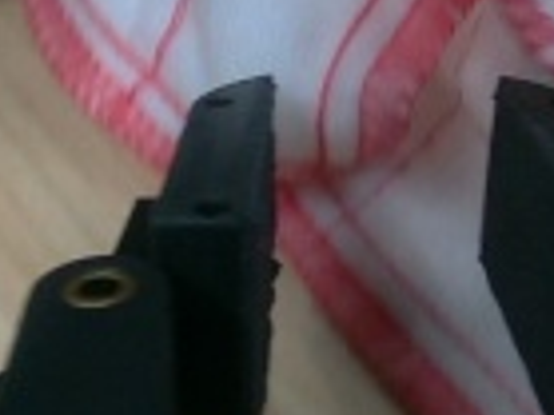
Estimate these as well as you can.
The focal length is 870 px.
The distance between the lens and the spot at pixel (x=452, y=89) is 0.11 metres.
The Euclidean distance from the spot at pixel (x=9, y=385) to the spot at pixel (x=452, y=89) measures 0.07 metres.
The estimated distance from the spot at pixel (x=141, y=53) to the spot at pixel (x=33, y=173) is 0.03 metres.
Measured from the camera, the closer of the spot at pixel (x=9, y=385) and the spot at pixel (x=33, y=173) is the spot at pixel (x=9, y=385).
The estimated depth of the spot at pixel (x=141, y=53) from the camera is 0.13 metres.
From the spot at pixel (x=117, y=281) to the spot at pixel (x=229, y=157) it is 0.02 metres.
